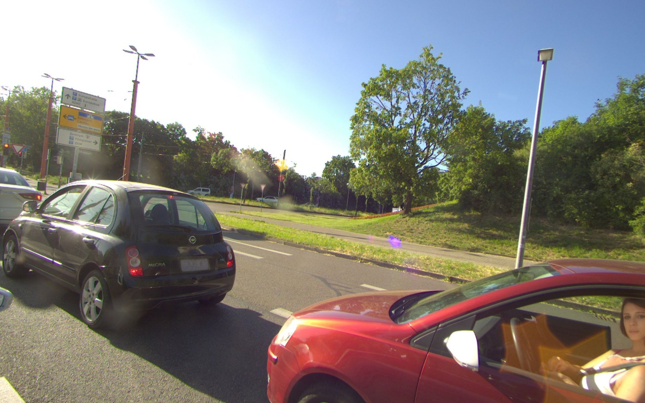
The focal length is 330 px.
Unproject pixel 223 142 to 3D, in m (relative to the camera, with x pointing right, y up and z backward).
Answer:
(-23.95, 15.77, -79.36)

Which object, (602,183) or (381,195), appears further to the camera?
(381,195)

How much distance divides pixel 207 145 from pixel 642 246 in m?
73.9

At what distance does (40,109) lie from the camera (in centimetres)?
6725

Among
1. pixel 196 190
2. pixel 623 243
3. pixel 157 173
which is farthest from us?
pixel 157 173

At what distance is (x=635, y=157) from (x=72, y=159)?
248 feet

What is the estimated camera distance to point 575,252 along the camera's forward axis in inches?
575

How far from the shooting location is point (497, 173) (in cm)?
2054

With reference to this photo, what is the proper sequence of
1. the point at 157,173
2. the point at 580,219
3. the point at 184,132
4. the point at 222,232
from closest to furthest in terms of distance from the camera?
the point at 222,232 → the point at 580,219 → the point at 157,173 → the point at 184,132

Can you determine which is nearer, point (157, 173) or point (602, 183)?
point (602, 183)

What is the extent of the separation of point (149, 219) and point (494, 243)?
16.5 meters

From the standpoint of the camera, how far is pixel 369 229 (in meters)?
23.2

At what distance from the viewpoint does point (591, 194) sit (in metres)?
17.0

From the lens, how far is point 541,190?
18.7 m

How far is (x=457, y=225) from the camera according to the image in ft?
65.5

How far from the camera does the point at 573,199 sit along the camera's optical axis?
1703cm

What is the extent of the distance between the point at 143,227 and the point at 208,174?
7566cm

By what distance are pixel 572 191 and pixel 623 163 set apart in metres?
2.47

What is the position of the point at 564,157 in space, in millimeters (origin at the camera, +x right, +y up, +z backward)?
(14815, 3182, -20405)

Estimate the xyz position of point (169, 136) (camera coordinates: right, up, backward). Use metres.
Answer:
(-33.11, 15.31, -71.10)

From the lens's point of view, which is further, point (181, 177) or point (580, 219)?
point (181, 177)

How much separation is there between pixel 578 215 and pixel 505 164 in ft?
14.9

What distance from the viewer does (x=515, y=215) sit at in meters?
19.4
